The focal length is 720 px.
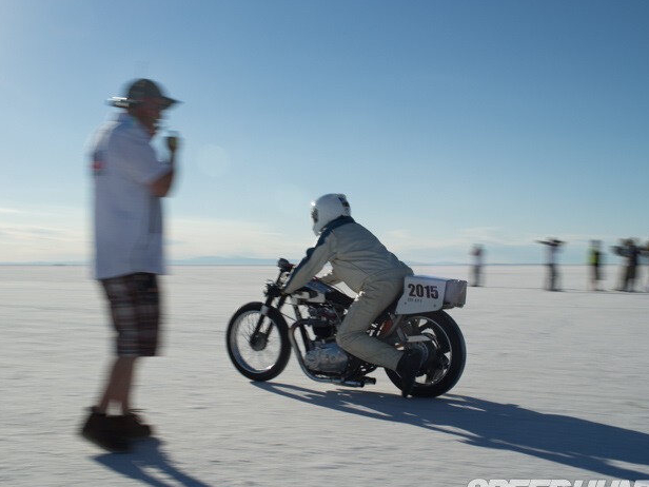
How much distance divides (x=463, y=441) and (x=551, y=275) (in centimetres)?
2173

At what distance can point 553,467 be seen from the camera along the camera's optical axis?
398cm

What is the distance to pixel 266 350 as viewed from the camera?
7048 mm

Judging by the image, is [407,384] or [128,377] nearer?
[128,377]

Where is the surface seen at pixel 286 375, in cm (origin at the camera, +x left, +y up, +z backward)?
(38, -133, -726)

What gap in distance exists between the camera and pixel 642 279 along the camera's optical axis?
30602 millimetres

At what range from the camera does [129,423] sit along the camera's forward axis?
4.37m

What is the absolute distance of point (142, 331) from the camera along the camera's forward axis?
4.34 meters

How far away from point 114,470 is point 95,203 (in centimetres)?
155

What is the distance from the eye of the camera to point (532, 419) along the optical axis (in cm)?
519

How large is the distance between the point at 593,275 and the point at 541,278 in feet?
45.9

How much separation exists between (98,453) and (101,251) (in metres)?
1.18

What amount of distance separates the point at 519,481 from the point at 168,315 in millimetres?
10851

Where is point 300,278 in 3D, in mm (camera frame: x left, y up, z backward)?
(209, -313, -6394)

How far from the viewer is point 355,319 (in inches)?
241

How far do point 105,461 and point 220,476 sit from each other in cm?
75

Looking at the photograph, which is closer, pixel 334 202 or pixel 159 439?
pixel 159 439

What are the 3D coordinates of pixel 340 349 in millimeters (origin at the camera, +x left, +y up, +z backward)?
(-145, -932, -6340)

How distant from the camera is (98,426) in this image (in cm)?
425

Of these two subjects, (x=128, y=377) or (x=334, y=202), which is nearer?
(x=128, y=377)

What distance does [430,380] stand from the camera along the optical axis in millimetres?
6192
